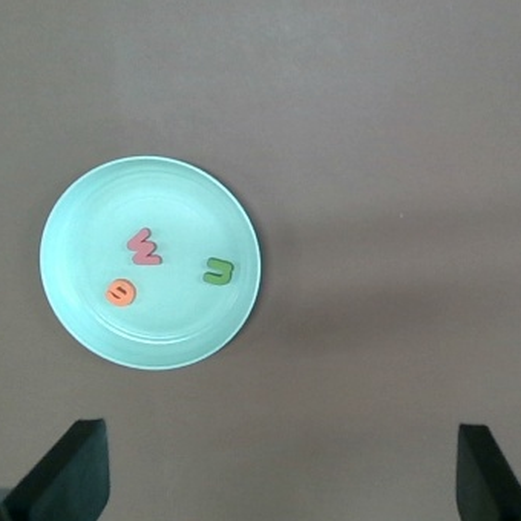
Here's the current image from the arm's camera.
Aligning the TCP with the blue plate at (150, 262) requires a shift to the left.
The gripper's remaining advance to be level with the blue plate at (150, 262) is 15.3 inches.
